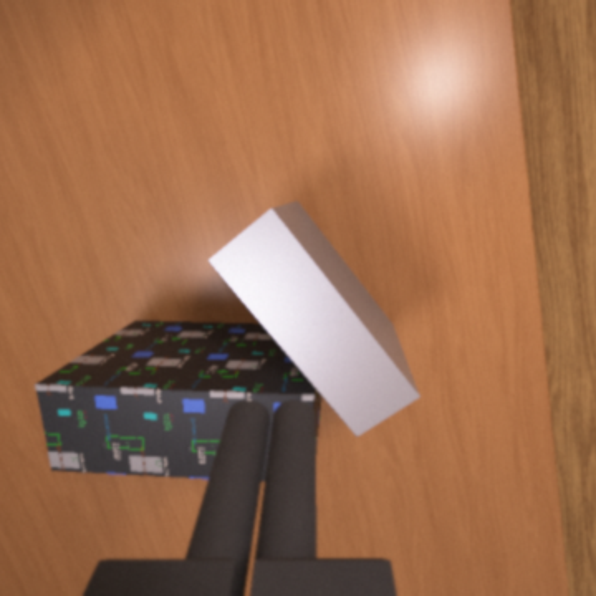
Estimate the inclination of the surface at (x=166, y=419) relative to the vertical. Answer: 90°
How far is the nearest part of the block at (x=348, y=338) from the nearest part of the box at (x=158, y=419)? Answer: 4 millimetres
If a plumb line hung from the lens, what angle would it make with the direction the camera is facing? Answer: 16°
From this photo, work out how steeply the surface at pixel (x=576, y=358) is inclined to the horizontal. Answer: 0°
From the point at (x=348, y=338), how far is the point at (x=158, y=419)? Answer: 145 millimetres
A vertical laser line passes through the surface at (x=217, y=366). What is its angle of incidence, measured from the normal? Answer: 90°
